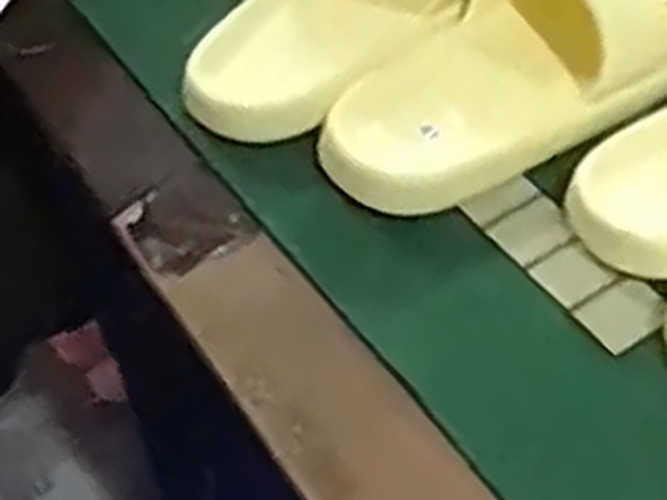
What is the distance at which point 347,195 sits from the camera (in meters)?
0.575

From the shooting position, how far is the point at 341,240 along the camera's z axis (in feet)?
1.866

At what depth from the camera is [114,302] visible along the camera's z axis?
1.128 meters

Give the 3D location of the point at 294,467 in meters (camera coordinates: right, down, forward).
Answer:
(-0.017, 0.093, 0.505)

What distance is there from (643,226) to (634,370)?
67 mm

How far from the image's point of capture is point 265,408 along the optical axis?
0.517 m

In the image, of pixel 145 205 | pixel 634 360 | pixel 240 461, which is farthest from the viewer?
pixel 240 461

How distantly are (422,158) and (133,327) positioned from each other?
618mm

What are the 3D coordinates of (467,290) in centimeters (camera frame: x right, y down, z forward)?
(6.2, 1.9, 55.2)

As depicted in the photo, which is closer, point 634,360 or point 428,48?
point 634,360

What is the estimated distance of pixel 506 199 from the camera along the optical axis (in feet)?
1.885

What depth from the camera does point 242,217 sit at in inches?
22.75

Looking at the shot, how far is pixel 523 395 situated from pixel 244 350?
126mm

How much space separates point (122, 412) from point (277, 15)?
1.988 ft

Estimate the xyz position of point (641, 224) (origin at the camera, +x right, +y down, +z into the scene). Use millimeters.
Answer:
(140, -12, 540)

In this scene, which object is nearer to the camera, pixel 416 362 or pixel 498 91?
pixel 416 362

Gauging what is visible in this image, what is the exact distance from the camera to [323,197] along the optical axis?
57.7 cm

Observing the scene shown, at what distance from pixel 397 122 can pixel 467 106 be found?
0.121ft

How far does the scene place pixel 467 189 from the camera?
1.886 feet

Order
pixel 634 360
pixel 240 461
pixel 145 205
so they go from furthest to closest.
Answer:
pixel 240 461 → pixel 145 205 → pixel 634 360

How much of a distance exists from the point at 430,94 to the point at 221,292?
148 mm

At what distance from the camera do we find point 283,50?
61.9cm
